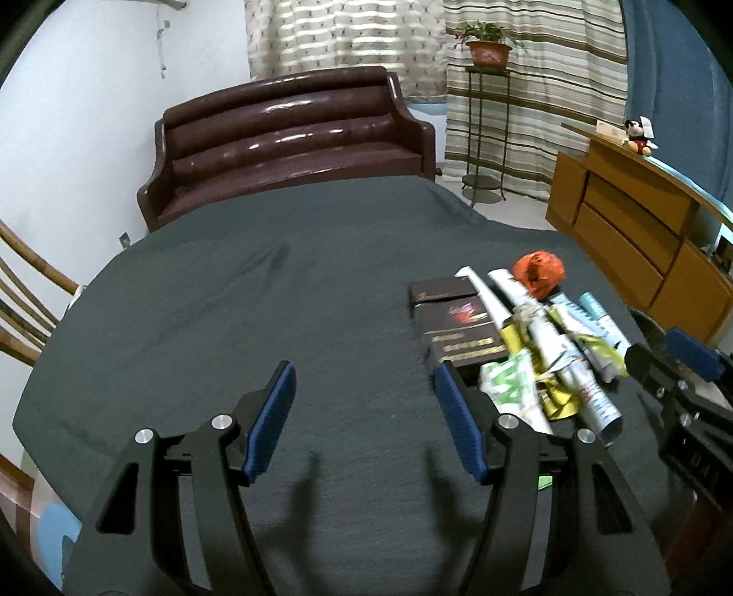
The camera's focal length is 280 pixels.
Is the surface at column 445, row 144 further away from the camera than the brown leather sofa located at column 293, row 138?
yes
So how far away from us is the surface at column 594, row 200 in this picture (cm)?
The depth is 104.4 cm.
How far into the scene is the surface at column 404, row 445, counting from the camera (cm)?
Somewhere near 15.5 cm.
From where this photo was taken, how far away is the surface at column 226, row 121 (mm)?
Roughly 1546 mm from the viewpoint.
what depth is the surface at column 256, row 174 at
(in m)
About 1.539 m from the camera.
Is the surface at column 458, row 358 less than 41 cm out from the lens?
yes
